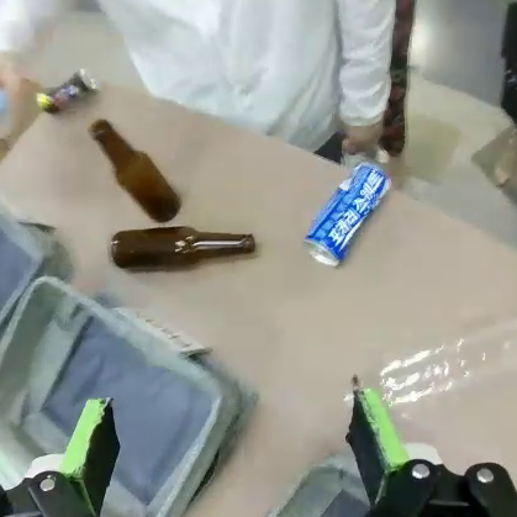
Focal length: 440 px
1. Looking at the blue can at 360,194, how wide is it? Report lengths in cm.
I'd estimate 4.6 cm.
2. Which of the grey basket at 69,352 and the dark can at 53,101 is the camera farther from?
The dark can is more distant.
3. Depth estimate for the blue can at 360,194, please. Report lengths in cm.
About 51.0 cm from the camera.
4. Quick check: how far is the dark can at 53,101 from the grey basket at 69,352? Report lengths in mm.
Roughly 512 mm.
